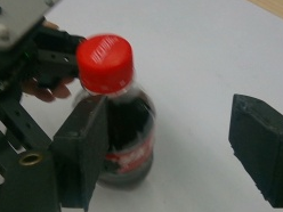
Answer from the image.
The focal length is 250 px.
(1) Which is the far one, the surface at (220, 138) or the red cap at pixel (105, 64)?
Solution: The surface at (220, 138)
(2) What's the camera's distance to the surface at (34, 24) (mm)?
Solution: Roughly 122 mm
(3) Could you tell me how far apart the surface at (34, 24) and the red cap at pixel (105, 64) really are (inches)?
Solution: Roughly 1.6 in
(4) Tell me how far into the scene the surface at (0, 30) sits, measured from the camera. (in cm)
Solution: Roughly 10.6 cm
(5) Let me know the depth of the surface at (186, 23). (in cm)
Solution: Roughly 42.1 cm
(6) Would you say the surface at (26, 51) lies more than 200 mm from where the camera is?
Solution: No
